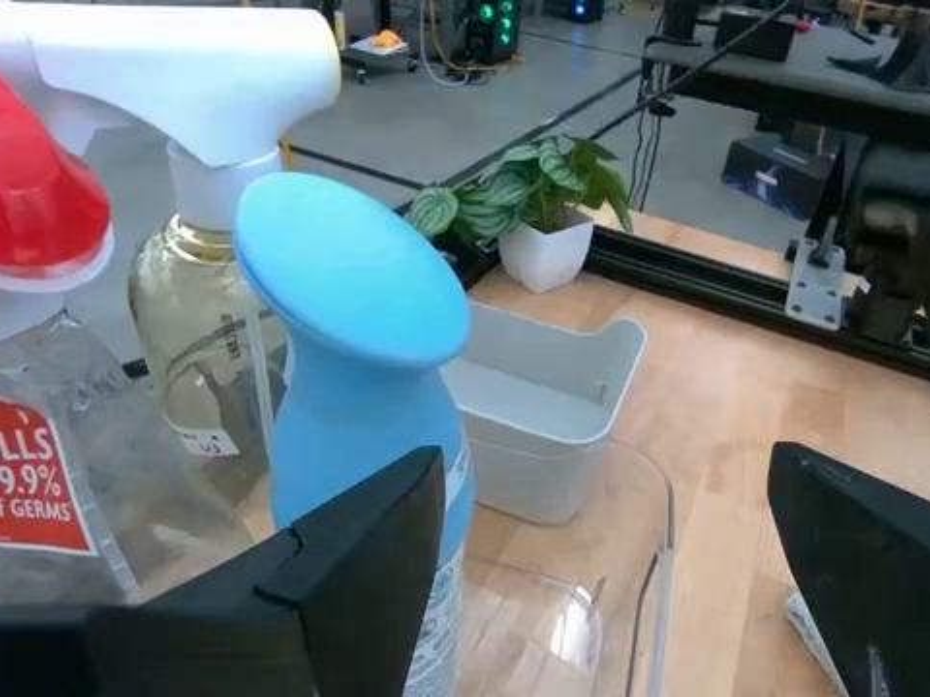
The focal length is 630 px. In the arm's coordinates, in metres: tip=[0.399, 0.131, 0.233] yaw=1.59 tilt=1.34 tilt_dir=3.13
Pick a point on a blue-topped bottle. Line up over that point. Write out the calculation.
Blue-topped bottle: at (351, 291)
Where the gripper would land: below the image
Gap right in the image ≈ -0.051 m
Gap up in the image ≈ 0.035 m
Image right, in the arm's axes = (cos(yaw), sin(yaw)) = (cos(1.59), sin(1.59)) = (-0.019, 1.000)
Image up, in the arm's axes = (-sin(yaw), cos(yaw)) = (-1.000, -0.019)
Move = gap right · image right + gap up · image up = -0.051 · (-0.019, 1.000) + 0.035 · (-1.000, -0.019) = (-0.034, -0.052) m
Target = tip + move = (0.399, 0.131) + (-0.034, -0.052) = (0.365, 0.079) m
Distance to move = √((-0.034)² + (-0.052)²) = 0.062 m
Lined up to begin with (within 0.02 m)? 0.062 ≥ 0.02, so no
